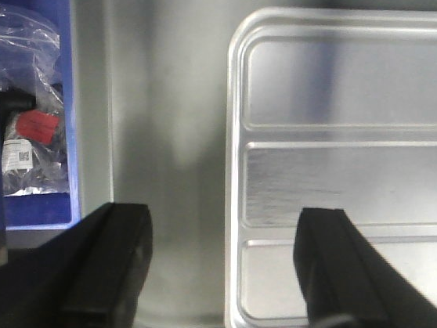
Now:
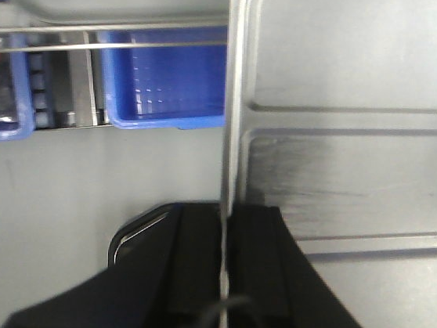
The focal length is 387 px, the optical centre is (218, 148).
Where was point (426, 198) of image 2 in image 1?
[379, 195]
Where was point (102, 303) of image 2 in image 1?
on the gripper
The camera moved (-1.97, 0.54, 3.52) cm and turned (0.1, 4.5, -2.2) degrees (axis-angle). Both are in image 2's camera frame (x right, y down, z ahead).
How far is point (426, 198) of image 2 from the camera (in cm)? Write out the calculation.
Match in image 1: (379, 195)
Lens distortion: small
Corrected for the turn = (379, 195) rotated by (-0.1, -4.5, 2.2) degrees = (343, 200)
Shift in x = 343 - 426 = -83 px
Pixels from centre = 343 - 218 = 125 px
Depth = (focal length * move right - pixels from centre * move ahead) / shift = (387 * (-1.97) - 125 * 3.52) / (-83) = (-762.39 - 440) / (-83) = -1202.39 / (-83) = 14.5 cm
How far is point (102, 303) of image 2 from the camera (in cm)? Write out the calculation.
Match in image 1: it moves with the camera, so can't triangulate
Estimated depth: about 6.4 cm
